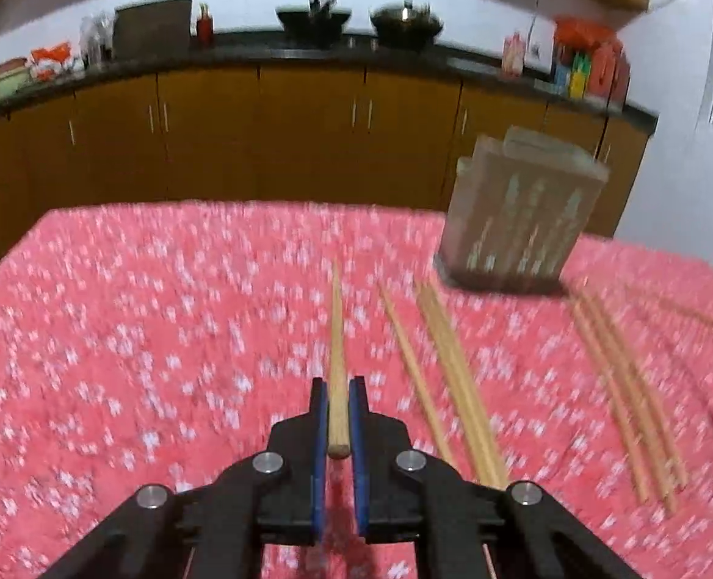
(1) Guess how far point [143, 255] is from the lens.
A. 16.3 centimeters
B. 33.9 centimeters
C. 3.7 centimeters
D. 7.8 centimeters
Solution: B.
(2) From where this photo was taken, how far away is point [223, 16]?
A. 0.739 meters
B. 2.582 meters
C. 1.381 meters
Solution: C.
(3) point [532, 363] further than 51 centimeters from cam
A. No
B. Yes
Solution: A.
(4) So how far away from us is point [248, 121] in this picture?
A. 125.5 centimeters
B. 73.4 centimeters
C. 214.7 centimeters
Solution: A.
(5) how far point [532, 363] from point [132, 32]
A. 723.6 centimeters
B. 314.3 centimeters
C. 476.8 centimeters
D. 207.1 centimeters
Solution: D.
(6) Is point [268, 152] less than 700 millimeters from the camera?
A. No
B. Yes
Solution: A.
